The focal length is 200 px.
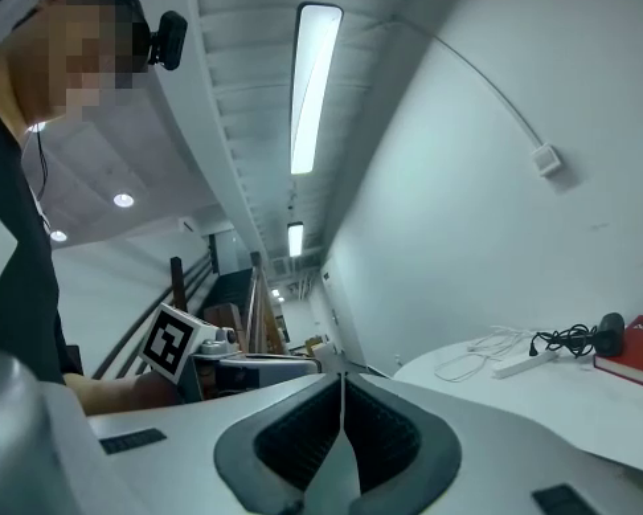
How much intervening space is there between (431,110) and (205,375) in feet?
4.314

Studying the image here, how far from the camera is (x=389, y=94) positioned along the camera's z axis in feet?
3.642

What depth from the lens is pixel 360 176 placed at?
6.005 feet

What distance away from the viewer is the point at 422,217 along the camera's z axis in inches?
45.25

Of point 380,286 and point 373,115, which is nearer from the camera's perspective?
point 373,115

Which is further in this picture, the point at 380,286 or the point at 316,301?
the point at 316,301

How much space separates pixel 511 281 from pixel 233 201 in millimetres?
2192

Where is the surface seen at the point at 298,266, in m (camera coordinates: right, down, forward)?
(-0.530, 0.207, 4.549)

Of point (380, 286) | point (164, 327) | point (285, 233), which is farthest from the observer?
point (285, 233)

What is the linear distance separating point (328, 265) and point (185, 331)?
3619 mm

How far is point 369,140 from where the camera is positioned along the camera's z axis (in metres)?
1.510

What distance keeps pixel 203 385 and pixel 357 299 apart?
8.636 feet

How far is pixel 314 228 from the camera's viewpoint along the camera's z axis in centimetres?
357.6

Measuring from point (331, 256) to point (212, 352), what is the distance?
3343 mm

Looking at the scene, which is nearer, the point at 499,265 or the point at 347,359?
the point at 499,265

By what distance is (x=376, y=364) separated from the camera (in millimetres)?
2534

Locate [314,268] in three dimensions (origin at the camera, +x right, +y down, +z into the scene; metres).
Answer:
(-0.173, 0.246, 4.674)

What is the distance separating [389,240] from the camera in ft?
5.258

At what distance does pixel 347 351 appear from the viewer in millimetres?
3932

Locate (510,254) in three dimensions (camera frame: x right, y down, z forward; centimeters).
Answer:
(78.3, -2.9, 62.8)

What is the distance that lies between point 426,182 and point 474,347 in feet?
3.002

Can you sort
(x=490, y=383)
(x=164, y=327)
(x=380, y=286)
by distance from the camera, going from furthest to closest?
(x=380, y=286), (x=490, y=383), (x=164, y=327)

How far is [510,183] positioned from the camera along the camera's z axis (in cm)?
56.8
